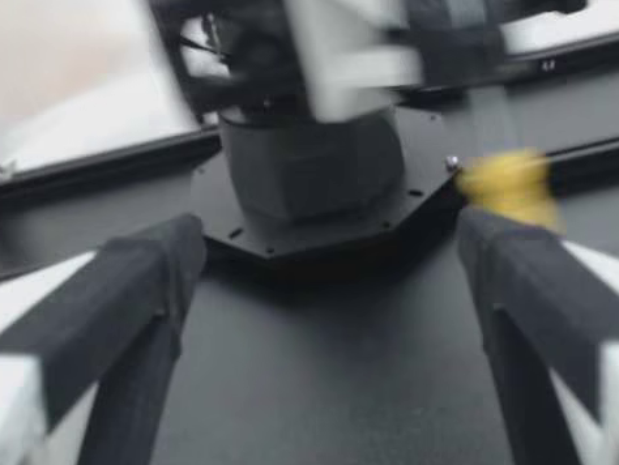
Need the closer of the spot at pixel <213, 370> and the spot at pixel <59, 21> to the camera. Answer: the spot at pixel <213, 370>
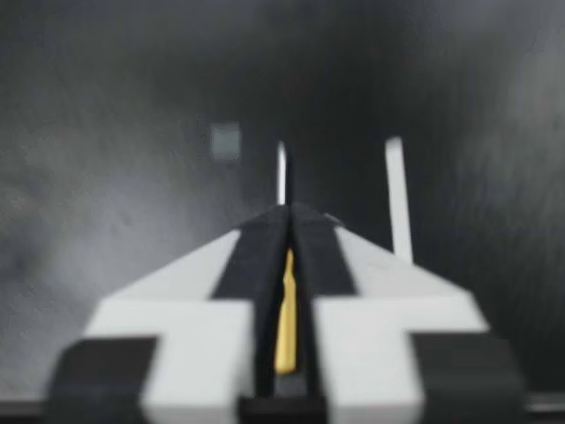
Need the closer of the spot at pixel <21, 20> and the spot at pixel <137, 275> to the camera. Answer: the spot at pixel <137, 275>
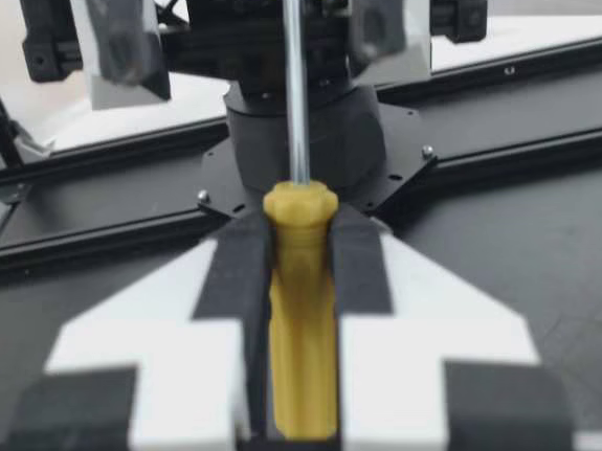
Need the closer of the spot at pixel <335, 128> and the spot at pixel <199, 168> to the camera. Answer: the spot at pixel <335, 128>
